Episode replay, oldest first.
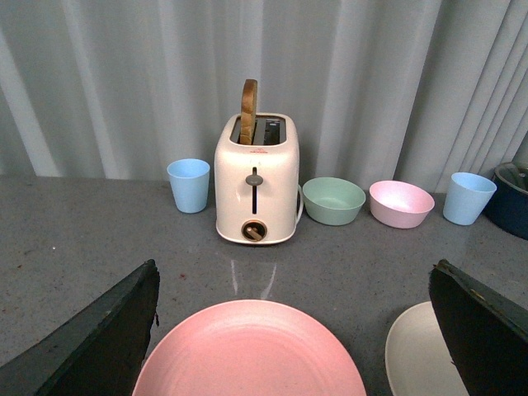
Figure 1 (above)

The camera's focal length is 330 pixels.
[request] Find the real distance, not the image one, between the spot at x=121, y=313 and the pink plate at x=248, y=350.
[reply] Estimated: 13.9 inches.
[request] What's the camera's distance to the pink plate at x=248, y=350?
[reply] Its depth is about 15.5 inches.
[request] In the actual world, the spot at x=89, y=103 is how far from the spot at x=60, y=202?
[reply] About 8.2 inches, straight-line.
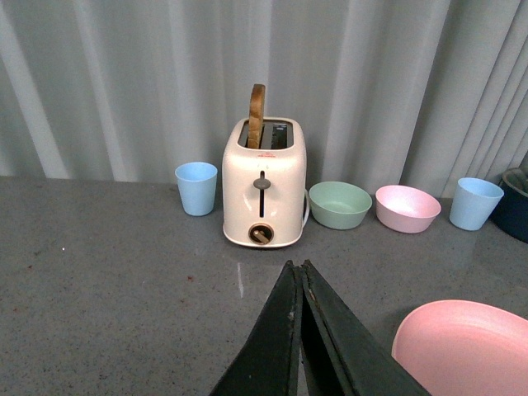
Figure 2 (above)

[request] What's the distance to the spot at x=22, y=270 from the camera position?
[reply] About 19.7 inches from the camera.
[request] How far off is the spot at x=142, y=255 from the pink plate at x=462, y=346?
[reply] ~18.7 inches
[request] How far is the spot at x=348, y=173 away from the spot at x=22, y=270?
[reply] approx 25.3 inches
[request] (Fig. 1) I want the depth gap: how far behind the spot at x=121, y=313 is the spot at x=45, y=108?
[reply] 23.4 inches.
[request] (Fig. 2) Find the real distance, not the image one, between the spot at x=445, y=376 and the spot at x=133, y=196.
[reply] They're about 24.8 inches apart.
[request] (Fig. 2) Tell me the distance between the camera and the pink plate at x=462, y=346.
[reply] Approximately 15.8 inches.
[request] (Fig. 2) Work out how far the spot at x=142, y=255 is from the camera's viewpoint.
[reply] It's 21.3 inches away.
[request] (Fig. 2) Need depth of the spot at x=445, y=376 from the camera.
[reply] Roughly 14.5 inches.
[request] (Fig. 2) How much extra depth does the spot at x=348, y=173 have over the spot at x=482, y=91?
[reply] The gap is 6.0 inches.
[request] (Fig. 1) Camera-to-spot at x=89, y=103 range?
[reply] Estimated at 25.3 inches.
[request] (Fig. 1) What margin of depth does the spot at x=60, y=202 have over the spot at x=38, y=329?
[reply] 10.2 inches behind.
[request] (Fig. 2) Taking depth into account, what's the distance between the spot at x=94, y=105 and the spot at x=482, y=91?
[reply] Just about 29.9 inches.
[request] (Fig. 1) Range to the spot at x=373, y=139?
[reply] Maybe 26.7 inches.
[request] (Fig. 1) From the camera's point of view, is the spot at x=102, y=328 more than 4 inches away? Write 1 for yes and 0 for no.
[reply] 0
